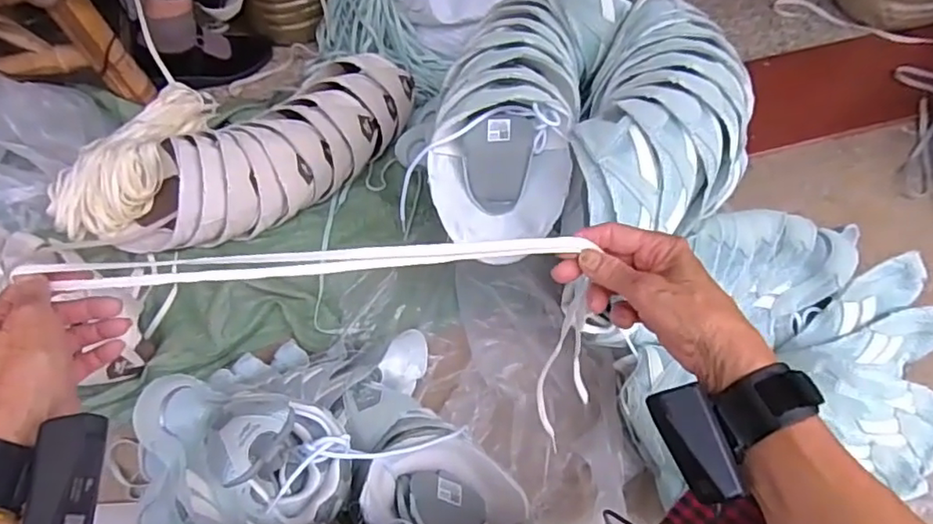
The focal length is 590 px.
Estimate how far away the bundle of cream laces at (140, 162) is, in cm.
90.8
